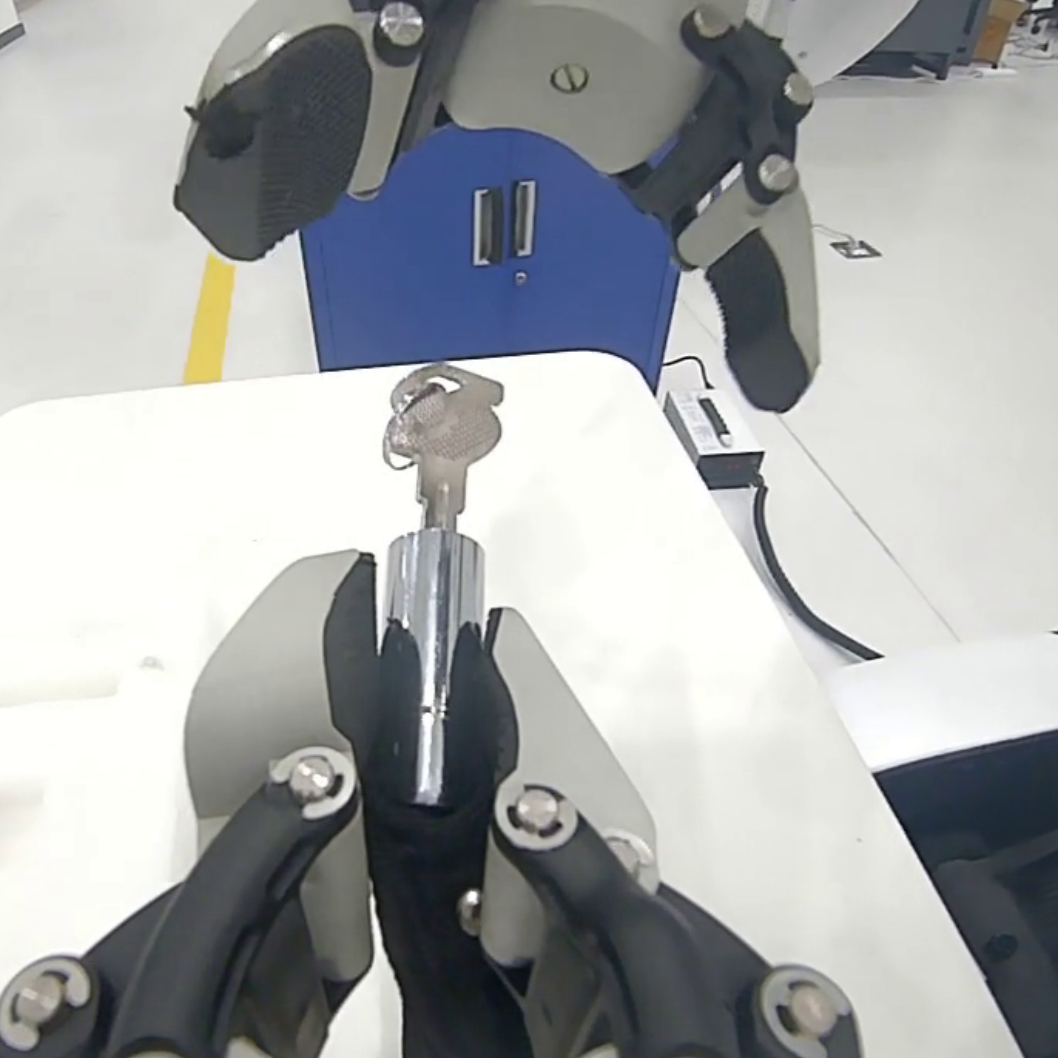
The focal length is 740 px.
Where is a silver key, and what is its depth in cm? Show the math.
Location: (444, 426)
Edges: (387, 426), (477, 460)
Span in the image = √((477 - 387)² + (460 - 426)²) = 96 px
Real span ≈ 1.9 cm
Distance from the camera = focal length · real span / span in the image = 740 · 1.9 / 96 = 14.6 cm
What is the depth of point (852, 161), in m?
2.839
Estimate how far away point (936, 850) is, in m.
0.705
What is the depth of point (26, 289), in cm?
231.4
